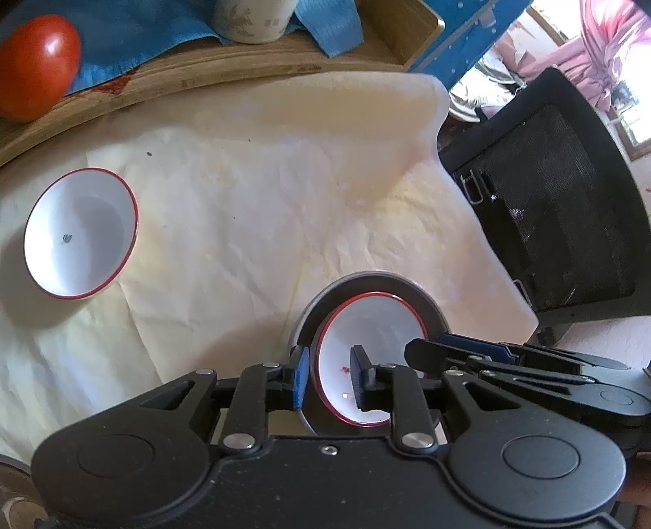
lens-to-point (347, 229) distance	26.1 cm
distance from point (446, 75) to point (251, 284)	44.9 cm
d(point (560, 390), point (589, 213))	48.7 cm
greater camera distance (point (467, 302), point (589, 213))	point (589, 213)
